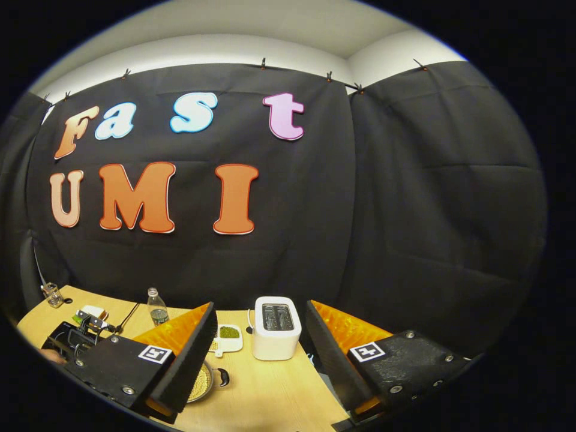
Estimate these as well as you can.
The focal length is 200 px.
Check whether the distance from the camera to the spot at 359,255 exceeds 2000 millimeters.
No
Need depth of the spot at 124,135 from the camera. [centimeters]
52.0 centimeters
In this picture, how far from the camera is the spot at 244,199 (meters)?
0.707 meters
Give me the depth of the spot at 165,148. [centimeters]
59.0 centimeters
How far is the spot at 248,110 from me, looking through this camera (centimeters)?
68.4 centimeters
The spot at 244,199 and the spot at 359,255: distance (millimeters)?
586 millimeters
